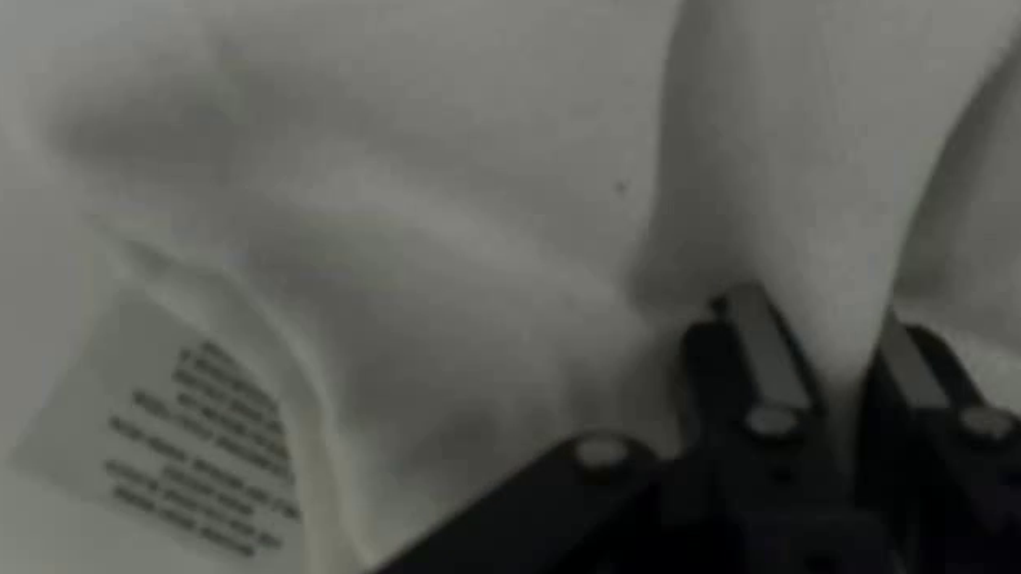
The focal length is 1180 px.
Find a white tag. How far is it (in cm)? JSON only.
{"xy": [157, 428], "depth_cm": 17.4}
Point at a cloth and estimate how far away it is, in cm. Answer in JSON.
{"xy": [737, 24], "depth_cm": 15.1}
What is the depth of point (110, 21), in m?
0.146
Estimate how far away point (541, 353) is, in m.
0.160
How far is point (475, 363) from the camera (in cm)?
15.9
